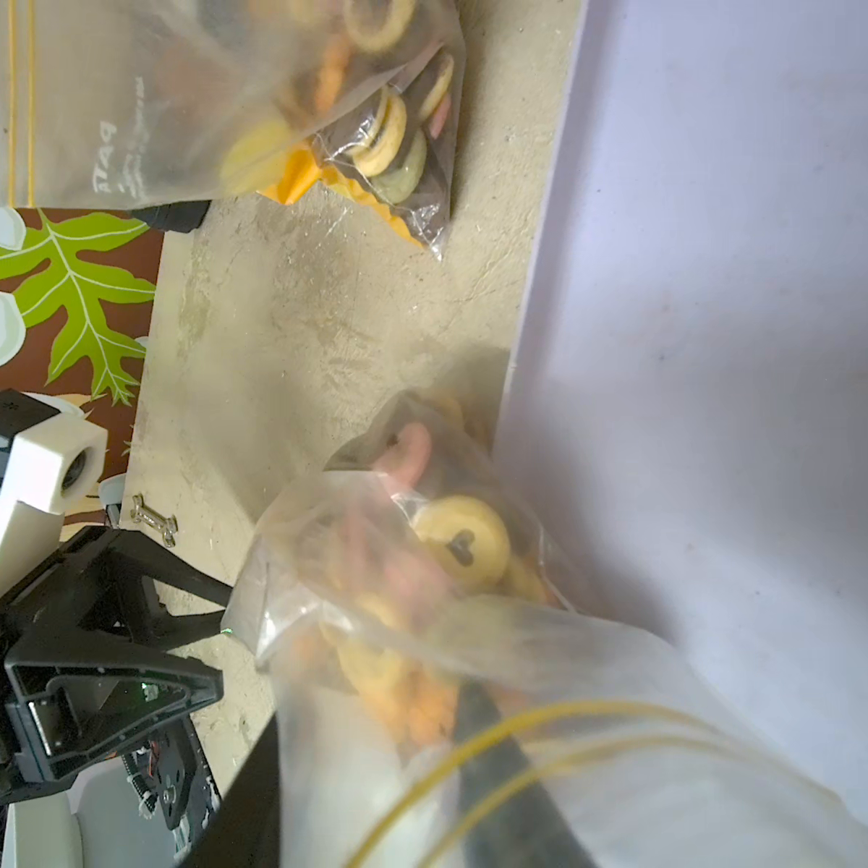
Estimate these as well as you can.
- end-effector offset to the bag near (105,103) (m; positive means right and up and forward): [-0.095, 0.107, 0.131]
